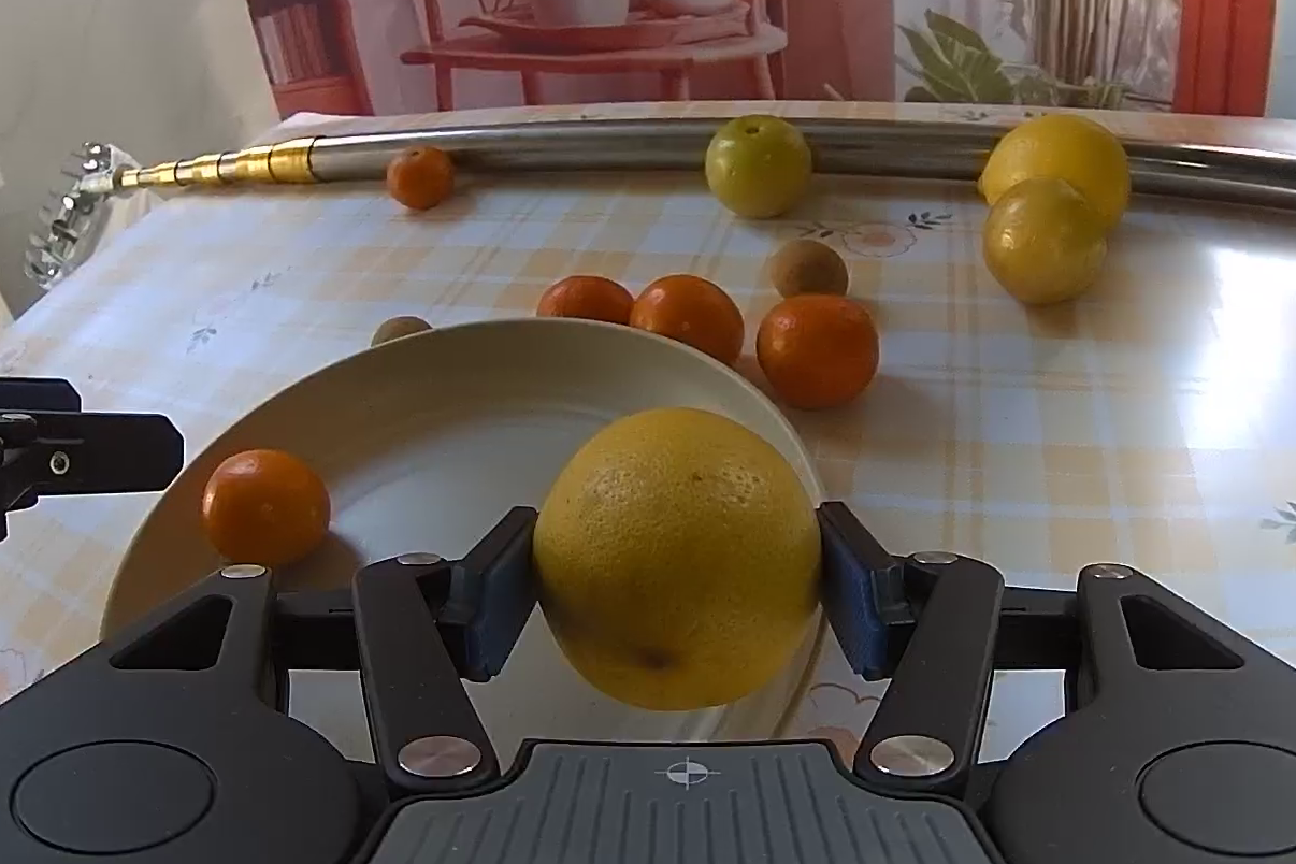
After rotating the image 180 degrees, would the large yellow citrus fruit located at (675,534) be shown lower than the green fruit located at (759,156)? no
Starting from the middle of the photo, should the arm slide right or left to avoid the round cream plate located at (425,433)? right
